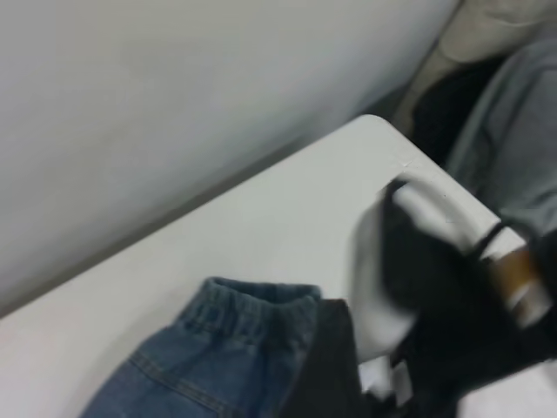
I want the one farther from the camera, the spot at [299, 184] or the spot at [106, 64].
Answer:
The spot at [299, 184].
which one is more distant the spot at [314, 31] or the spot at [13, 71]
Answer:
The spot at [314, 31].
9 inches: is the spot at [57, 266] farther than that from the camera? (Y/N)
Answer:
Y.
What is the distance between the camera and the spot at [348, 245] (inches)?
Answer:
19 inches.
I'm wondering how far the spot at [106, 64] is from the spot at [13, 71]. In inches, please.
Answer:
2 inches.
Depth reading at the spot at [131, 32] (inches)?
Answer:
12 inches.
